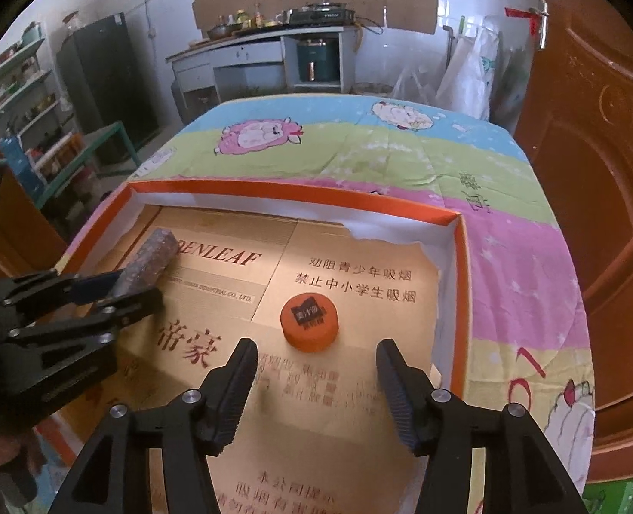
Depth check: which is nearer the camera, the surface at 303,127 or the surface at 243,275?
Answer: surface at 243,275
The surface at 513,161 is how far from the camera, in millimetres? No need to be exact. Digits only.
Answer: 257
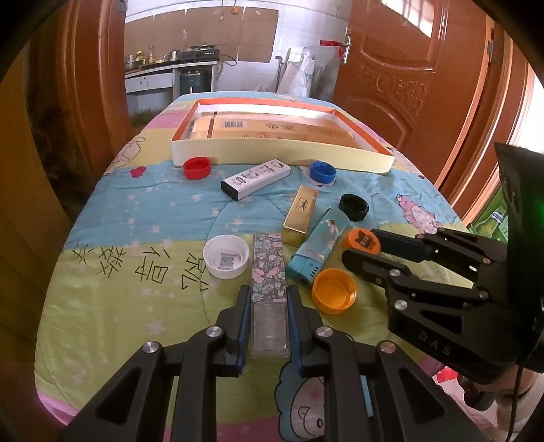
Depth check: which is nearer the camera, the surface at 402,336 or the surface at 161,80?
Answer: surface at 402,336
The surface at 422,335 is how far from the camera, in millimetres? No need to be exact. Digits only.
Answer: 71
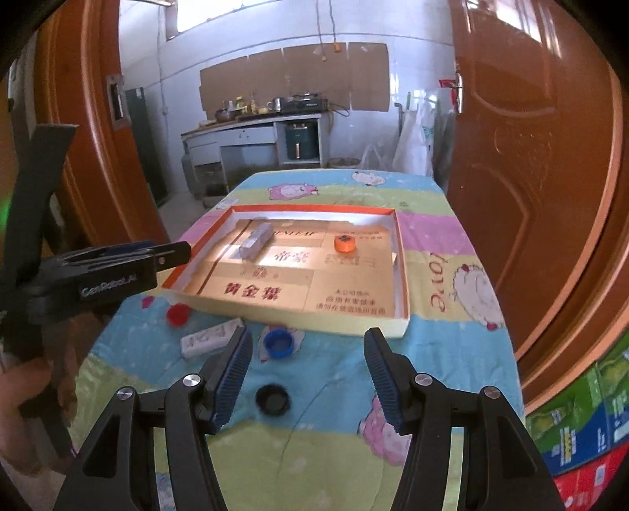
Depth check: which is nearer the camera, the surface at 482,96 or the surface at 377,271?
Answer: surface at 377,271
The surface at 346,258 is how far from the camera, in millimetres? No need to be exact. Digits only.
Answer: 324
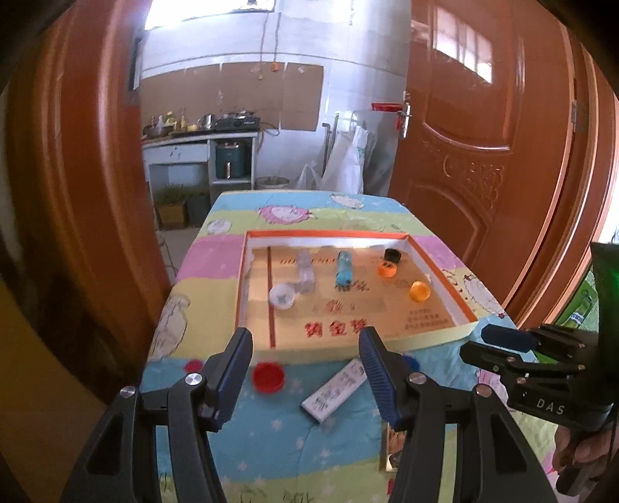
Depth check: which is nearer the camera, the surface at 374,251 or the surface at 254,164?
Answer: surface at 374,251
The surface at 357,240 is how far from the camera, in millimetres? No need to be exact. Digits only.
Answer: 410
